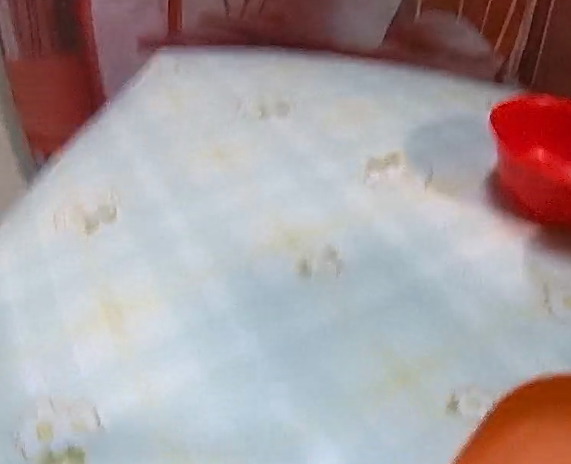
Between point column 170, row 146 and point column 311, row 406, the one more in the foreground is point column 311, row 406.
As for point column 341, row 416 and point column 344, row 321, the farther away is point column 344, row 321.
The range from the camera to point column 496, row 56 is 54.6 cm.
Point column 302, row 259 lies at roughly 31.3 cm from the camera.
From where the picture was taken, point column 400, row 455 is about 22.4 cm away.
